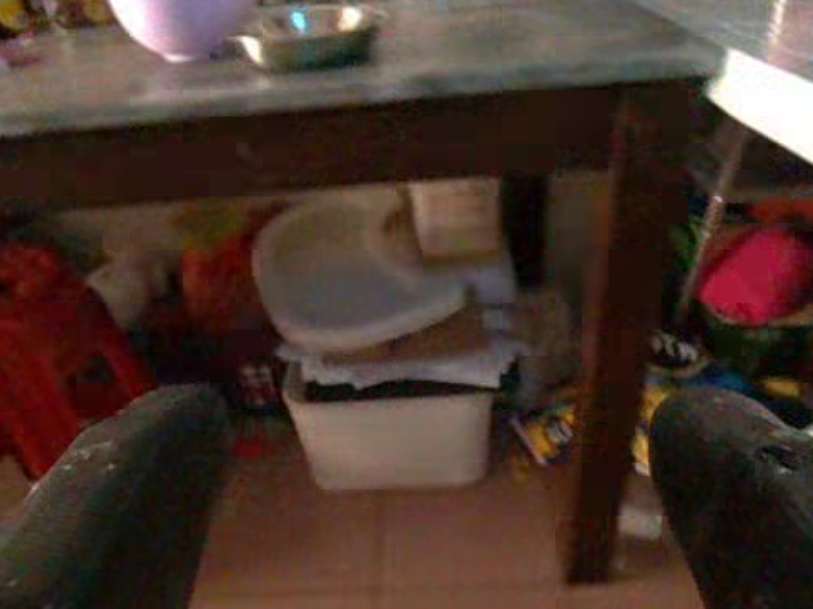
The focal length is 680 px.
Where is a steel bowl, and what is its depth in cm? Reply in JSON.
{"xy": [320, 45], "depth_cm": 51.6}
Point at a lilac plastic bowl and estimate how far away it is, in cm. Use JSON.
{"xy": [183, 20], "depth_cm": 56.8}
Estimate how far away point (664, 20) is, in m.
0.57
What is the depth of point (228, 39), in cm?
59.9
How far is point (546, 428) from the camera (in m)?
1.03
